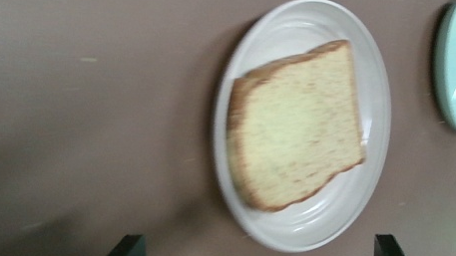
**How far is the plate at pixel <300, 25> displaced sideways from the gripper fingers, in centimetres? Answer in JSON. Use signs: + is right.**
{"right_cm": 2.2}

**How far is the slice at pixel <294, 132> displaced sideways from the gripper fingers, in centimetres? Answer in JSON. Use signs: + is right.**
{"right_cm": 1.7}

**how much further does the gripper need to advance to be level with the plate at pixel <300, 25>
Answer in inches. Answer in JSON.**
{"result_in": 6.4}

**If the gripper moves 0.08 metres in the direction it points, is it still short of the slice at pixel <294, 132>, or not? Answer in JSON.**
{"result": true}

